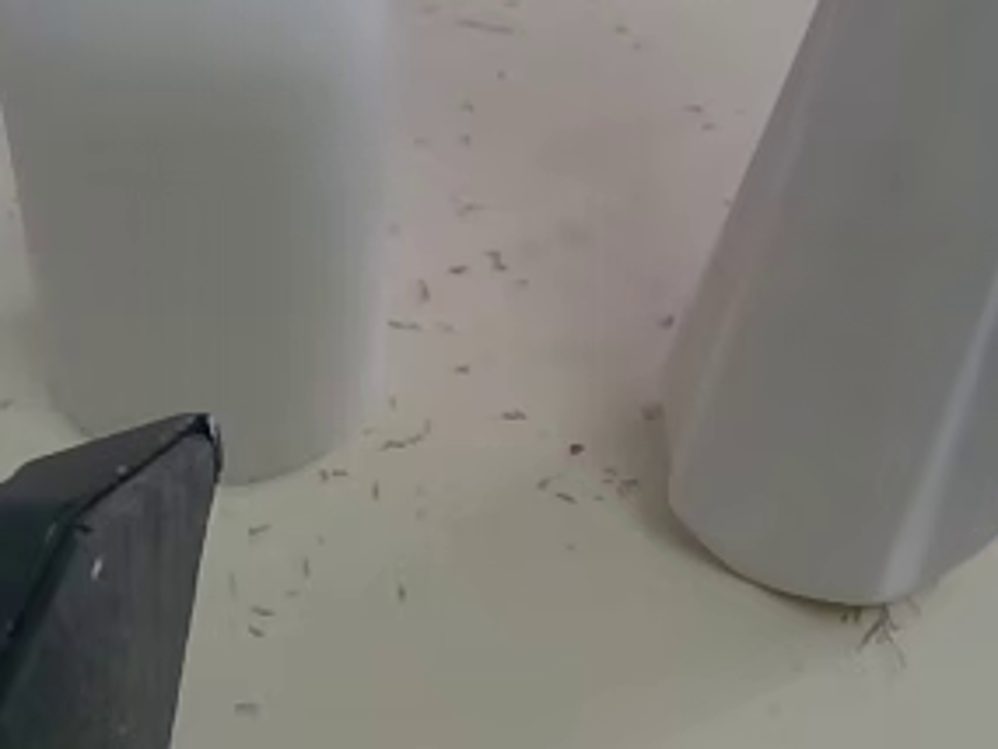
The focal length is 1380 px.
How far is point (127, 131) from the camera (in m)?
0.237
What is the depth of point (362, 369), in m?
0.303
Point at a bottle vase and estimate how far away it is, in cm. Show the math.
Location: (183, 99)
Edge pixels: (1, 110), (390, 110)
Apparent size = 390 - 1 = 389 px
True size ≈ 7.0 cm
Distance from the camera = focal length * true size / apparent size = 1380 * 7.0 / 389 = 24.8 cm
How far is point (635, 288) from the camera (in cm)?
36.1
